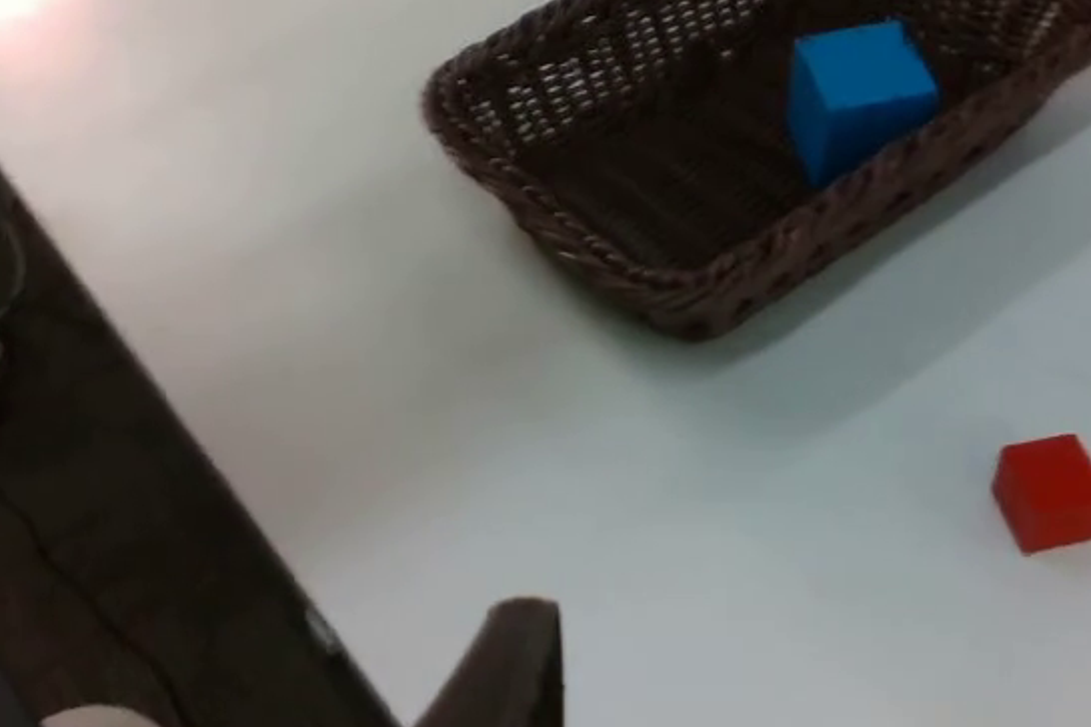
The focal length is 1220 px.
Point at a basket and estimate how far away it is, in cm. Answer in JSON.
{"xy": [621, 115], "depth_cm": 60.9}
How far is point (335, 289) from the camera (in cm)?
55.8
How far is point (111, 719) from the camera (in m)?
0.51
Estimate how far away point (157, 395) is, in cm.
52.6
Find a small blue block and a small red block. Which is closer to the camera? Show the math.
Small blue block: at (861, 91), depth ≈ 52.5 cm
Small red block: at (1051, 495), depth ≈ 42.9 cm
Compare the depths: 42.9 < 52.5
Closer: small red block
